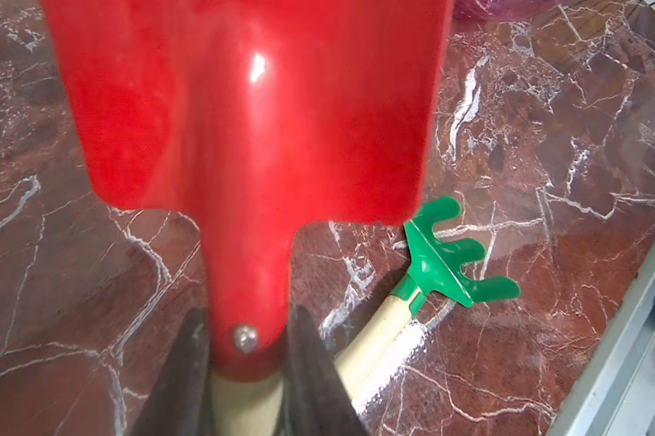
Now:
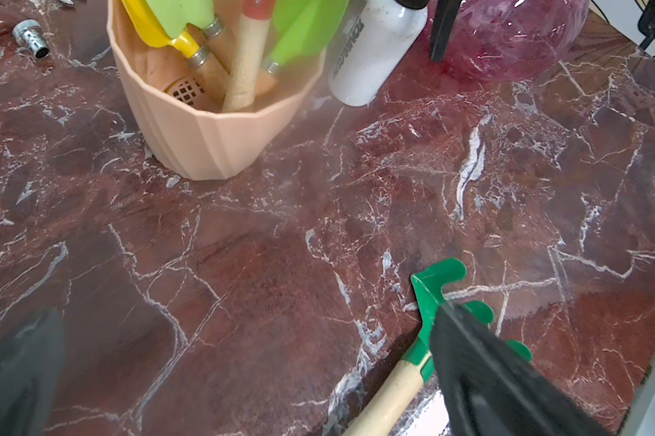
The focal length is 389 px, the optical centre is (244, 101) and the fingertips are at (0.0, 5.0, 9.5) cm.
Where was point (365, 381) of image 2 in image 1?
[352, 316]
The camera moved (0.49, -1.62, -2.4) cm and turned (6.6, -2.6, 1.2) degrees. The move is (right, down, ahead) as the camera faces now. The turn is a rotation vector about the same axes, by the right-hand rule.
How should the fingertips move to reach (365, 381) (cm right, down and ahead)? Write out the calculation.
Match in image 1: (352, 316)
Lens distortion: small
Corrected for the turn = (352, 316) rotated by (-6.6, 2.6, -1.2) degrees = (386, 380)
Parallax in x = 386 − 365 = 21 px
Pixels from centre = 386 − 244 = 142 px
Depth = (focal length × move right − pixels from centre × move ahead) / parallax = (389 × 0.49 − 142 × (-2.4)) / 21 = (190.61 − (-340.8)) / 21 = 531.41 / 21 = 25.3 cm
Right of the camera ≈ 7.8 cm
Down from the camera ≈ 17.1 cm
Offset = (right, down, depth) − fingertips = (7.8, 17.1, 25.3) − (0.0, 5.0, 9.5) = (7.8, 12.1, 15.8) cm
Would closing now pinch that exact spot? no
